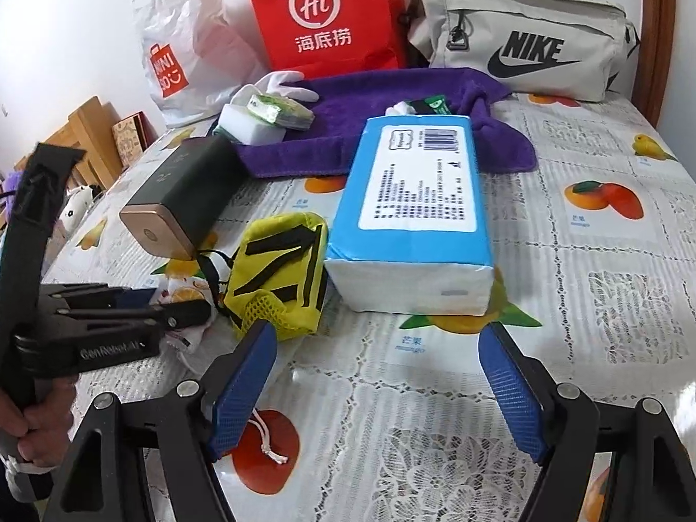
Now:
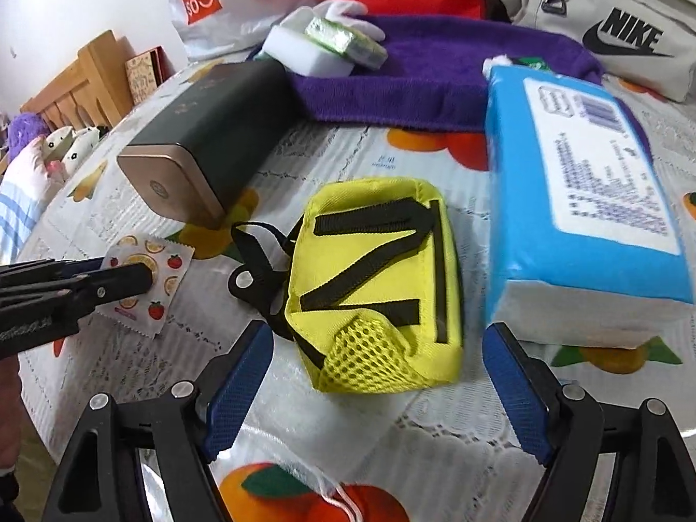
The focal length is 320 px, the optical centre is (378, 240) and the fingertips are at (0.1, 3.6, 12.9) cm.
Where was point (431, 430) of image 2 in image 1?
[310, 370]
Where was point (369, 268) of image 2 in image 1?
[272, 270]
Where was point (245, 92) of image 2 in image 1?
[205, 161]
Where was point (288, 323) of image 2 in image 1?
[226, 307]
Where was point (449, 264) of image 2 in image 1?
[318, 263]
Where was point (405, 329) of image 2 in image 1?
[287, 302]
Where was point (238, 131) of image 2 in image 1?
[201, 191]
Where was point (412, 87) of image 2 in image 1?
[316, 146]
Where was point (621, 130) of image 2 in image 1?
[455, 148]
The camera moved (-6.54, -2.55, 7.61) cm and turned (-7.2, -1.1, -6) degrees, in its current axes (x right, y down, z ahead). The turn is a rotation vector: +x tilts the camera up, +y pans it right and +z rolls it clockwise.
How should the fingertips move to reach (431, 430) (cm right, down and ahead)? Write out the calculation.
In image 1: (310, 370)
Lens distortion: too large to triangulate
Depth ≈ 11.2 cm
Right of the camera ≈ 2.2 cm
Down from the camera ≈ 7.7 cm
From the fingertips = (right, down, depth) - fingertips = (2.2, 7.7, 11.2) - (0.1, 3.6, 12.9) = (2.1, 4.1, -1.7) cm
Between the fingers? no
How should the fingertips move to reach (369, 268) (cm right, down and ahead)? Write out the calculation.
In image 1: (272, 270)
Lens distortion: too large to triangulate
Depth ≈ 13.7 cm
Right of the camera = (x - centre x) × depth / focal length = (369 - 378) × 13.7 / 320 = -0.4 cm
Down from the camera = (y - centre y) × depth / focal length = (268 - 240) × 13.7 / 320 = 1.2 cm
From the fingertips = (right, down, depth) - fingertips = (-0.4, 1.2, 13.7) - (0.1, 3.6, 12.9) = (-0.5, -2.4, 0.8) cm
Between the fingers? no
